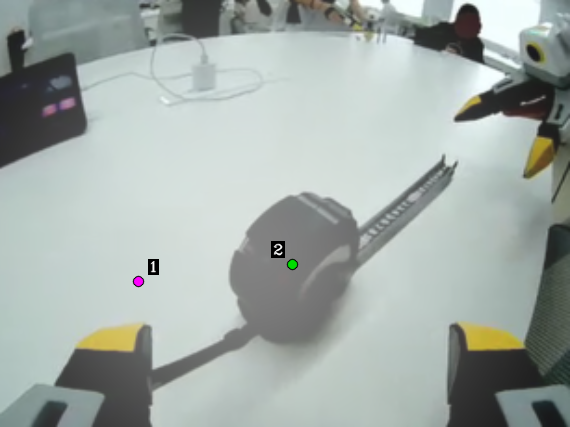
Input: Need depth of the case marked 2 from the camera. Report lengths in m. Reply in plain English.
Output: The estimated depth of the case marked 2 from the camera is 0.153m.
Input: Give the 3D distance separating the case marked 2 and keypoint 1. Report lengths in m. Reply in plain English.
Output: The actual distance between the case marked 2 and keypoint 1 is close to 0.141m.
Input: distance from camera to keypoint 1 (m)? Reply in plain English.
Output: Keypoint 1 has a depth from the camera of 0.220m.
